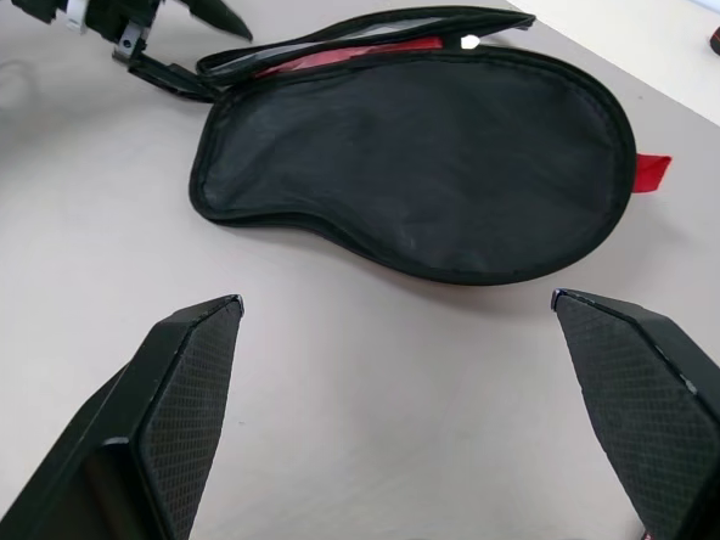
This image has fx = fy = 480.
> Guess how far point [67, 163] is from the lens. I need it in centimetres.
The distance from the camera to point [67, 163] is 31.7 cm.
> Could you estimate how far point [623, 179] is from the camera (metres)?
Point [623, 179] sits 0.277 m from the camera.
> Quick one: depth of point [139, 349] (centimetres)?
Point [139, 349] appears at a camera distance of 7.2 cm.
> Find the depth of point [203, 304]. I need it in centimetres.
From the lens, point [203, 304] is about 9.3 cm away.
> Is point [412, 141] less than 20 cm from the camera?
No.
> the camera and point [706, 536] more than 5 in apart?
No.
